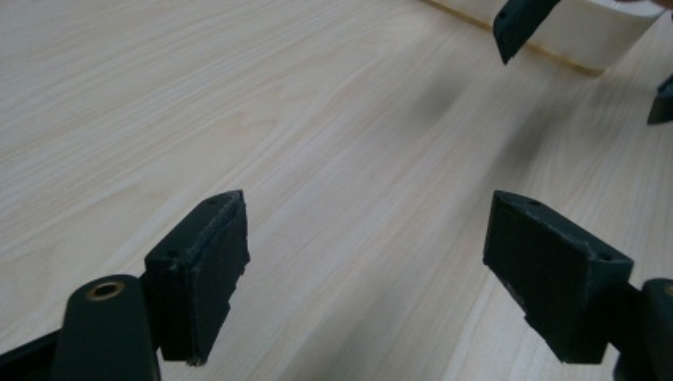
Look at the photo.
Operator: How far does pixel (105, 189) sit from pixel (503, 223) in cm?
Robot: Just about 18.9 cm.
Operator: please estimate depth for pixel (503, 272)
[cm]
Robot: 9.3 cm.
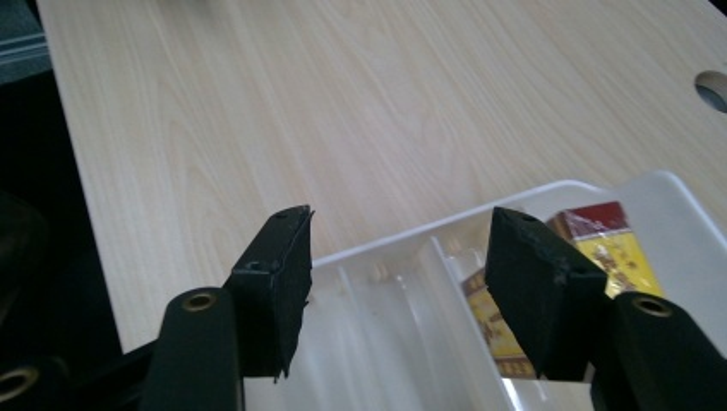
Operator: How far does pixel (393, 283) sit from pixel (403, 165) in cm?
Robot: Just about 9.0 cm.
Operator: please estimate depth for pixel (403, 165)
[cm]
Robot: 27.8 cm.
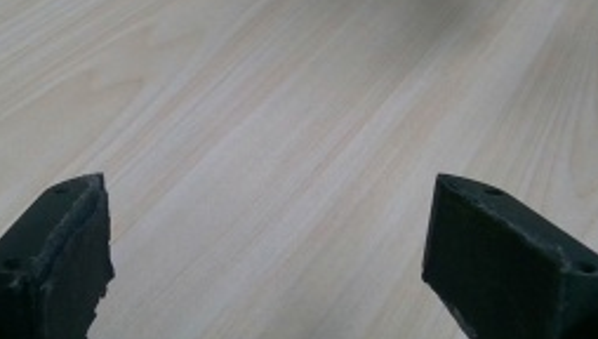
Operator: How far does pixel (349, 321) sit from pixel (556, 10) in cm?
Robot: Just about 20.3 cm.
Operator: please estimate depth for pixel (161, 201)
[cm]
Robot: 18.0 cm.
